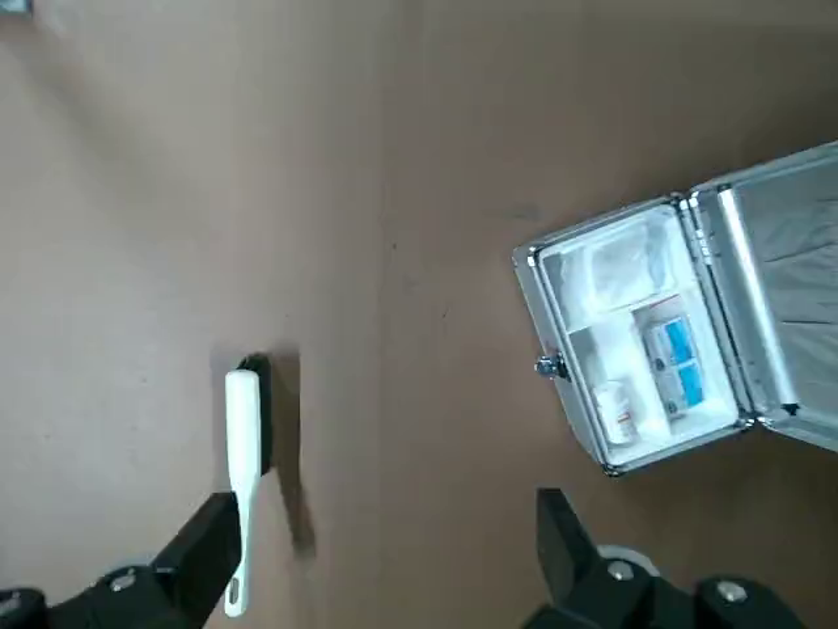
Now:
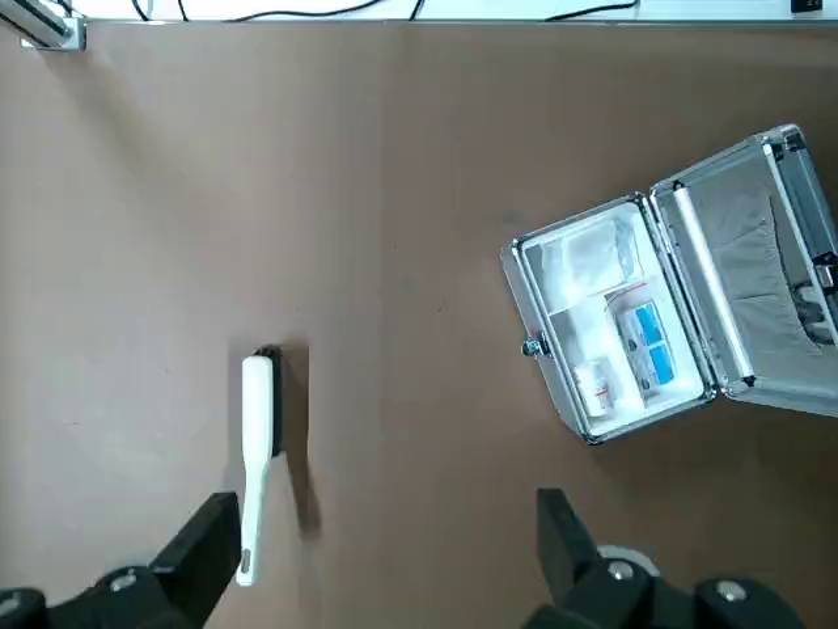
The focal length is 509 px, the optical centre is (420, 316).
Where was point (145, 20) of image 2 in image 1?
out of view
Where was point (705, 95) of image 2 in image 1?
[753, 70]
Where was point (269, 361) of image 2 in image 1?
[254, 374]
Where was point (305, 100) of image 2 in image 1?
[291, 75]
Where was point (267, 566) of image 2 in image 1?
[259, 584]
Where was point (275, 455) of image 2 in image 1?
[265, 472]
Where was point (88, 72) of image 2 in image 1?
[38, 42]
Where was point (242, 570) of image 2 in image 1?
[231, 600]
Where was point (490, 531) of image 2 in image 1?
[495, 551]
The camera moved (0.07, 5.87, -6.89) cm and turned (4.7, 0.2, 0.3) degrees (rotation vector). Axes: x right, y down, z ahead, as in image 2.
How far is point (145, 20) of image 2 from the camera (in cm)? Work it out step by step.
Same point in image 1: out of view, so can't triangulate
Estimated depth ≈ 68.1 cm
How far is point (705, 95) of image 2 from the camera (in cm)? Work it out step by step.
Same point in image 1: (753, 70)
Lens distortion: small
Corrected for the turn = (753, 70) rotated by (-4.7, -0.2, -0.3) degrees = (738, 118)
Shift in x = 738 - 705 = 33 px
Pixels from centre = 738 - 420 = 318 px
Depth = (focal length × move right - pixels from centre × move ahead) / shift = (509 × 0.07 - 318 × (-6.89)) / 33 = (35.63 - (-2191.02)) / 33 = 2226.65 / 33 = 67.5 cm
